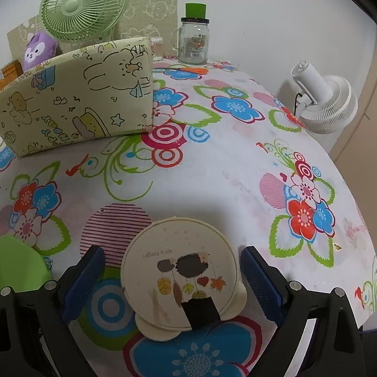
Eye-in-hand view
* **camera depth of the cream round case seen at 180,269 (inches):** 4
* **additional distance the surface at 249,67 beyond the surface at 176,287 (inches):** 18
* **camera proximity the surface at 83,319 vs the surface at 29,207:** surface at 83,319
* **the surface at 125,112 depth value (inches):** 6
